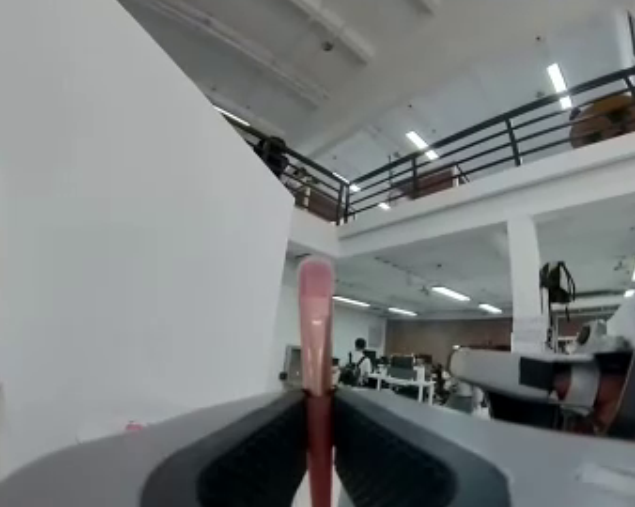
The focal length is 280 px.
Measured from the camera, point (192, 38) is 4.38 meters away.
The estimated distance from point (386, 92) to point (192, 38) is 3.76 meters.
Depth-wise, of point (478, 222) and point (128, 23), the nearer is point (128, 23).
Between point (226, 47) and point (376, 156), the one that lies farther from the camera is point (376, 156).
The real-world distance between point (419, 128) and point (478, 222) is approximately 4.61 meters.
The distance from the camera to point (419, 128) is 6.15 meters.
